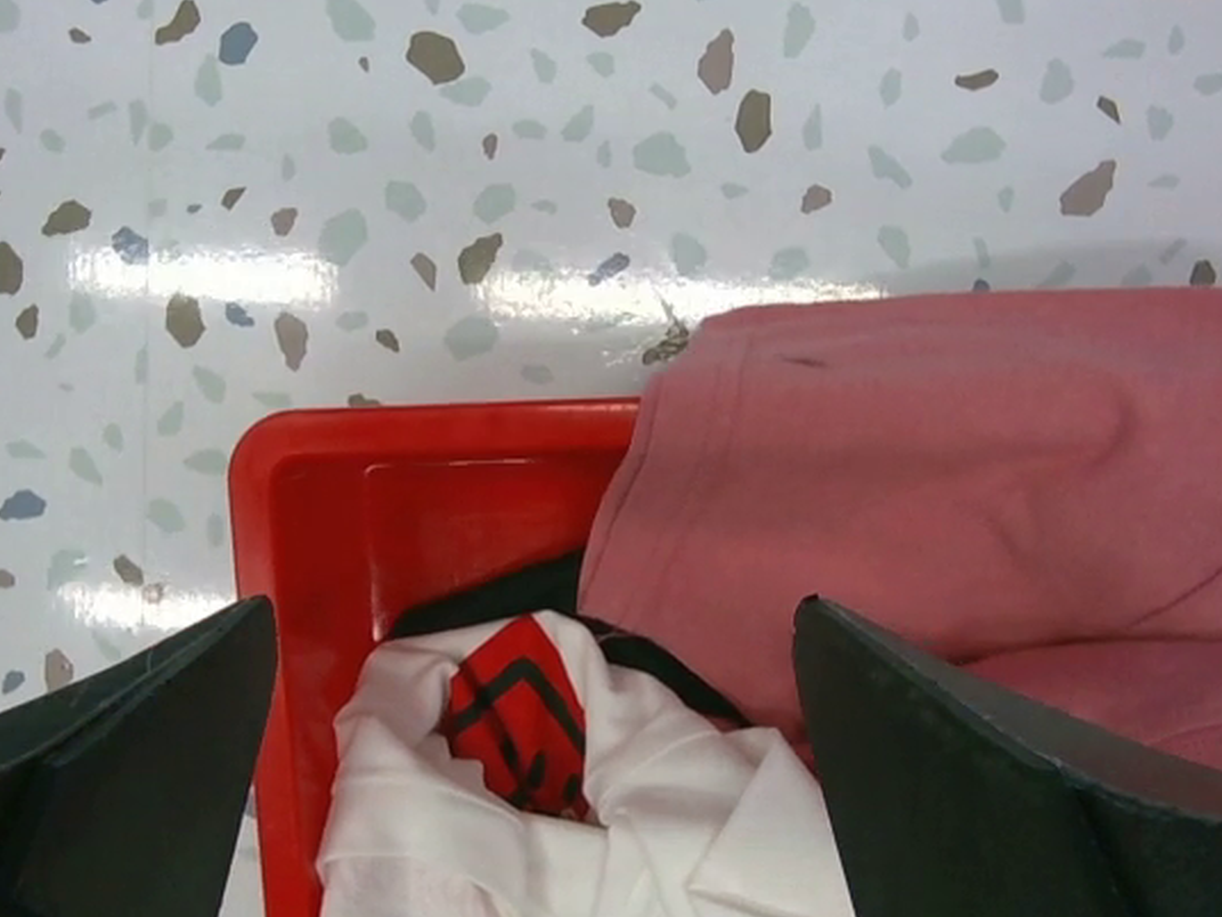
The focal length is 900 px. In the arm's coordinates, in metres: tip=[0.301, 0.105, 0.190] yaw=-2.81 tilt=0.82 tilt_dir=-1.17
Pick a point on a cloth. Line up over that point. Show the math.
Cloth: at (1006, 475)
Going straight down, the gripper lands at: (574, 535)
Error right in the image ≈ 0.122 m
Error up in the image ≈ 0.023 m
Image right, in the arm's axes = (cos(yaw), sin(yaw)) = (cos(-2.81), sin(-2.81)) = (-0.946, -0.326)
Image up, in the arm's axes = (-sin(yaw), cos(yaw)) = (0.326, -0.946)
Move = error right · image right + error up · image up = 0.122 · (-0.946, -0.326) + 0.023 · (0.326, -0.946) = (-0.108, -0.062) m
Goal = tip + move = (0.301, 0.105) + (-0.108, -0.062) = (0.193, 0.043) m
Length of the move = √((-0.108)² + (-0.062)²) = 0.125 m
Lined up to begin with (within 0.02 m)? 0.125 ≥ 0.02, so no
